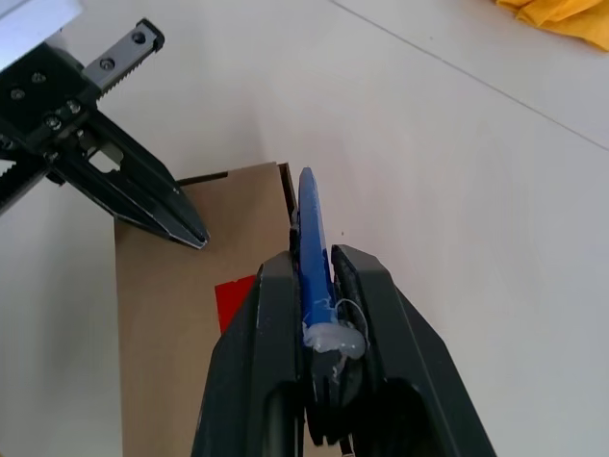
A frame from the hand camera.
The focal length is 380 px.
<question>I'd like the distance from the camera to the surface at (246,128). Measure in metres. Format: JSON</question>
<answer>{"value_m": 0.286}</answer>
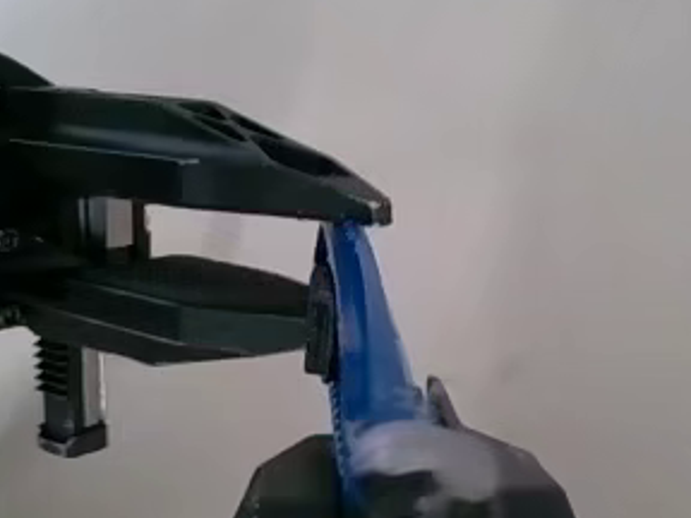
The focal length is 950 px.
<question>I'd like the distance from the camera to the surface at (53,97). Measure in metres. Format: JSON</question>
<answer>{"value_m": 0.158}</answer>
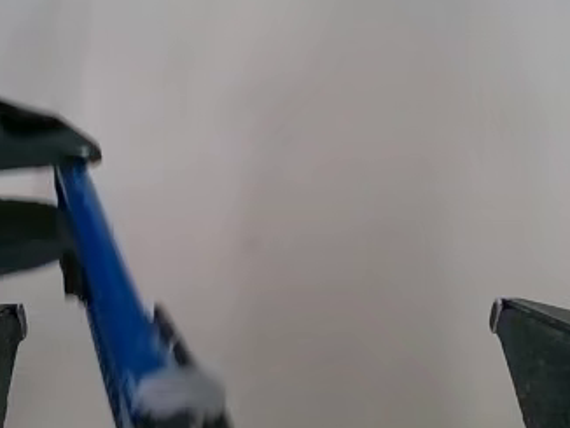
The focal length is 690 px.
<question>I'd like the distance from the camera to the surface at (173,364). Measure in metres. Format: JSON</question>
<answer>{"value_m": 0.107}</answer>
